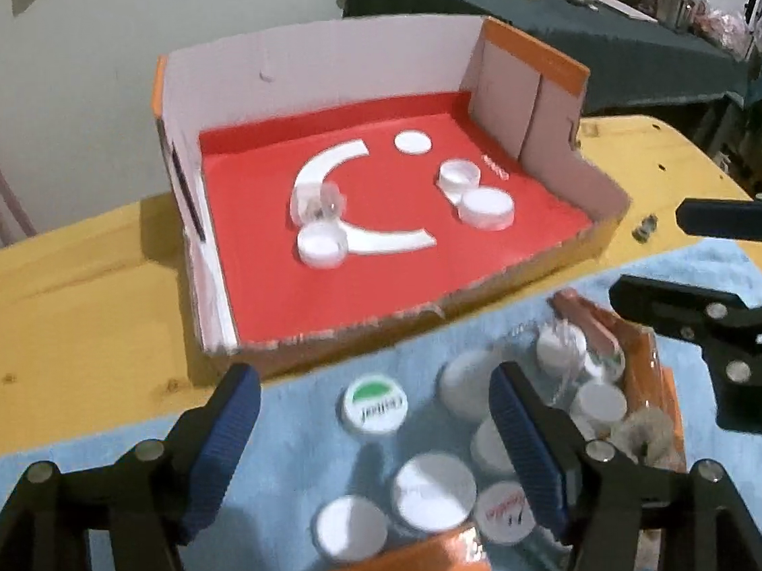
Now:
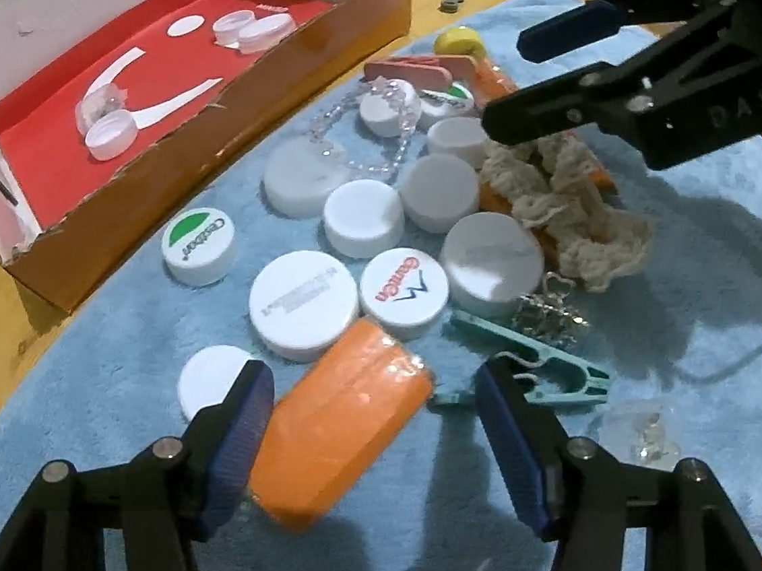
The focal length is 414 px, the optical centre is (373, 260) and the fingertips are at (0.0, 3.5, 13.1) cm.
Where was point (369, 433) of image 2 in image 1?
out of view
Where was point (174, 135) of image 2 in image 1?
[393, 319]
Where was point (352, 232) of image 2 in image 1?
[491, 458]
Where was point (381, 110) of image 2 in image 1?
[554, 356]
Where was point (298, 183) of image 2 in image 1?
[469, 394]
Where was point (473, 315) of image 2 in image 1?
[539, 550]
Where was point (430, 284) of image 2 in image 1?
[523, 519]
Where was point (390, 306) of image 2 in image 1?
[491, 524]
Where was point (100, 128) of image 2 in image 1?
[313, 229]
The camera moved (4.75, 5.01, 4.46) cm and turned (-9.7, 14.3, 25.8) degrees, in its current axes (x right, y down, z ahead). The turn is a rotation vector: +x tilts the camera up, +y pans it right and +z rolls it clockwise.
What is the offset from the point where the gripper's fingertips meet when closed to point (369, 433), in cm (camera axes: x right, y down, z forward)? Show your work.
Match in image 1: out of view, so can't triangulate
Depth by eye ≈ 11.6 cm
Right of the camera ≈ -0.1 cm
Down from the camera ≈ 5.2 cm
Offset = (right, down, depth) - fingertips = (-0.1, 5.2, 11.6) - (0.0, 3.5, 13.1) = (-0.1, 1.7, -1.5) cm
If I closed now, would that point be between the fingertips? maybe
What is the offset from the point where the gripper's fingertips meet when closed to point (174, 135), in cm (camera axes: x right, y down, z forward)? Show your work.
Match in image 1: (393, 319)
Lens distortion: too large to triangulate
Depth by eye ≈ 14.8 cm
Right of the camera ≈ -8.0 cm
Down from the camera ≈ -5.0 cm
Offset = (right, down, depth) - fingertips = (-8.0, -5.0, 14.8) - (0.0, 3.5, 13.1) = (-8.0, -8.5, 1.7) cm
If I closed now, would that point be between the fingertips? no
